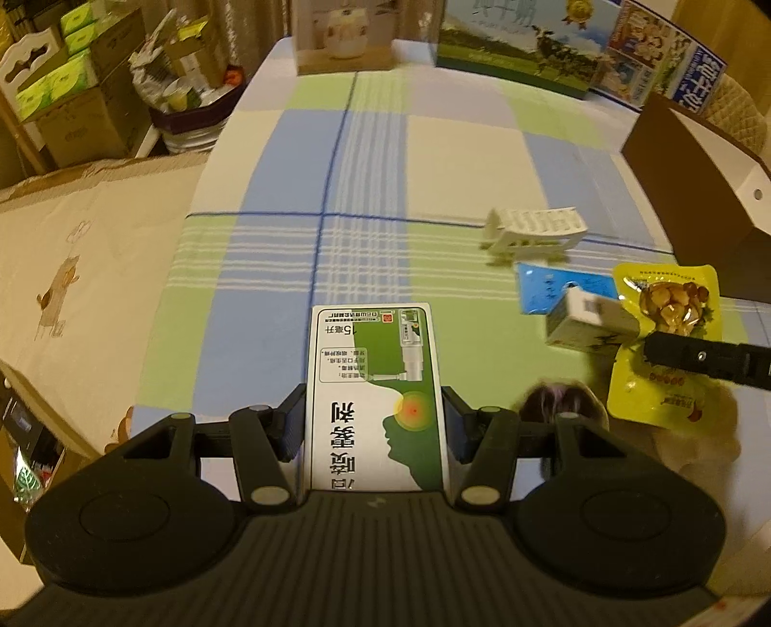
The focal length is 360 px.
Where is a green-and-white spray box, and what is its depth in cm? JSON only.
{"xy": [378, 401], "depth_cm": 13.7}
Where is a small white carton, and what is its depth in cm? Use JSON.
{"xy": [591, 321], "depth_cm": 21.7}
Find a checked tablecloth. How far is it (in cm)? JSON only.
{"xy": [299, 193], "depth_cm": 30.6}
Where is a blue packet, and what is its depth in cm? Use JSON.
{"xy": [554, 285], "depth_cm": 27.1}
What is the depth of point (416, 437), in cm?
12.8
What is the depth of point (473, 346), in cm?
24.5
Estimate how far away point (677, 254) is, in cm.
31.1
